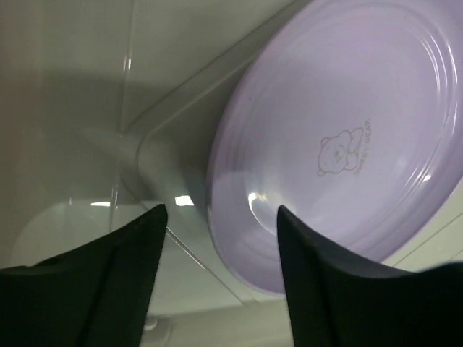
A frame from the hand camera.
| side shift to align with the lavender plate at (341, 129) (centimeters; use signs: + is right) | 7 |
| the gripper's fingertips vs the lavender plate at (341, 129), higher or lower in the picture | lower |
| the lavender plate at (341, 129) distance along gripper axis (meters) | 0.05 |
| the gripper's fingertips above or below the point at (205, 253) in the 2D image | above |
